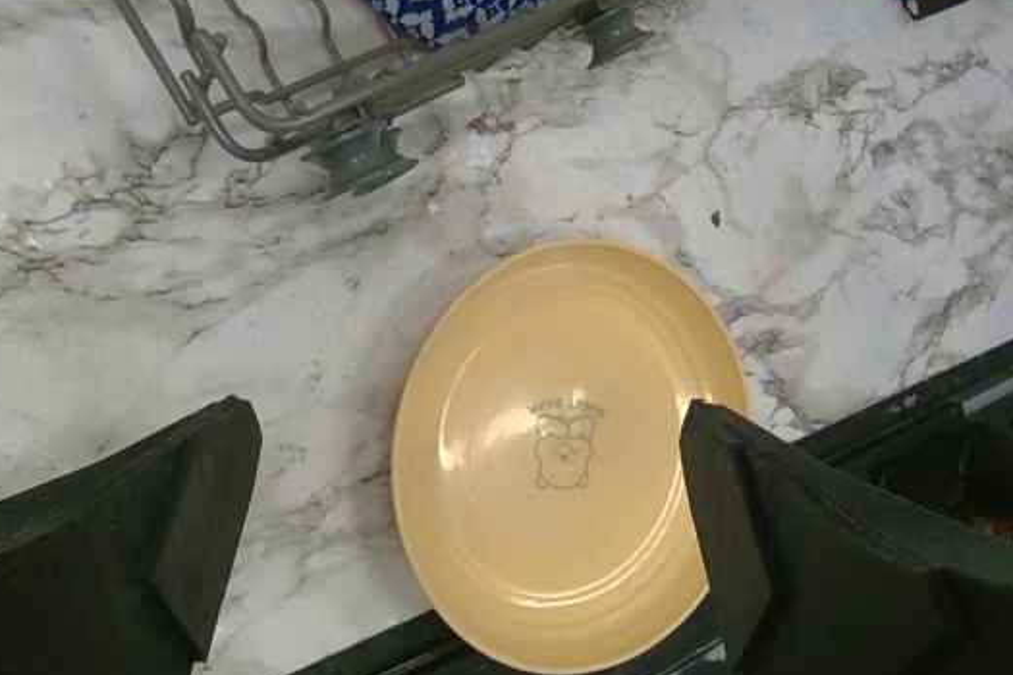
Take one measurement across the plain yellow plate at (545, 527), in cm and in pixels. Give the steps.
Actual size ~ 19.5 cm
Edges: (515, 665), (611, 244)
Size in the image = sqrt((611 - 515)**2 + (665 - 244)**2) = 432 px
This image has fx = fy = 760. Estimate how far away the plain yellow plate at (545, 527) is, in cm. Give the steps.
Distance = focal length * actual size / size in the image = 760 * 19.5 / 432 = 34.3 cm
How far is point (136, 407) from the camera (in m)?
0.286
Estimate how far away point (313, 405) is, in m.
0.318
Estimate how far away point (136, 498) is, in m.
0.102
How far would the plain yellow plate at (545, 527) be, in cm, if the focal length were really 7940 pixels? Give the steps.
Distance = focal length * actual size / size in the image = 7940 * 19.5 / 432 = 358.4 cm
